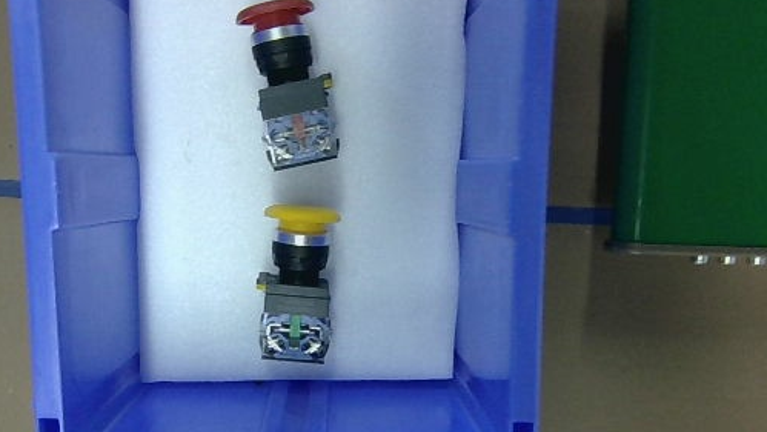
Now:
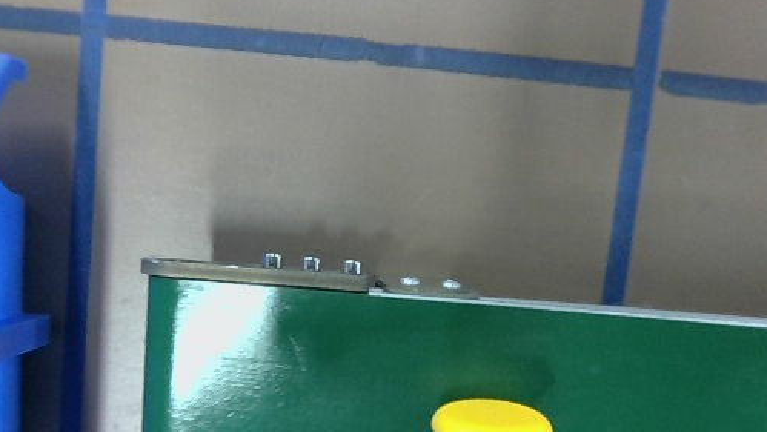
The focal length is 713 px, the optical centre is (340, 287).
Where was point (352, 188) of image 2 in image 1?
out of view
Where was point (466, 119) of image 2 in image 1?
out of view
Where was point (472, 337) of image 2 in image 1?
out of view
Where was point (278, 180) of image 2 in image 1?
out of view
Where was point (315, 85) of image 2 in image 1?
out of view
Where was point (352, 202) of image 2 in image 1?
out of view
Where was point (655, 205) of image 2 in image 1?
out of view
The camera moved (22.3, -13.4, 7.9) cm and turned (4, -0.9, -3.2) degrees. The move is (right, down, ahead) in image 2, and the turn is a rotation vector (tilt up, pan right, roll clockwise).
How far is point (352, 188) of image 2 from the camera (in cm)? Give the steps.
Match in image 1: out of view, so can't triangulate
Estimated depth: about 31.6 cm
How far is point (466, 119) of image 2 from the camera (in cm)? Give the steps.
Match in image 1: out of view, so can't triangulate
Estimated depth: about 31.2 cm
